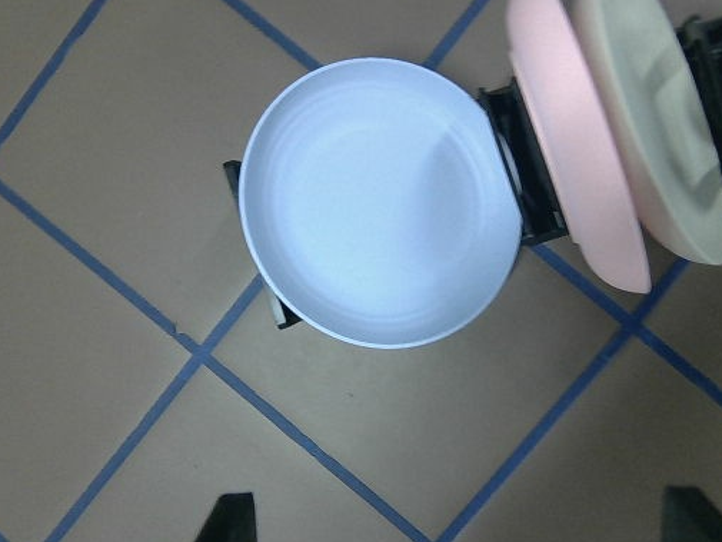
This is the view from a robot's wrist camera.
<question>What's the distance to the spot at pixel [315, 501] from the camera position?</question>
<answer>Estimated at 53.9 cm.</answer>
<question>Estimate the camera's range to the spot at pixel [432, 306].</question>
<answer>Maybe 47.3 cm.</answer>
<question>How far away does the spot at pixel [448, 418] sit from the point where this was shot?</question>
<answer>52.0 cm from the camera.</answer>
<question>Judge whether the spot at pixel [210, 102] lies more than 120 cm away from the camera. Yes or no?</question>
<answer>no</answer>
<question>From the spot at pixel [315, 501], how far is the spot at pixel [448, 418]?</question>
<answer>I get 12.7 cm.</answer>
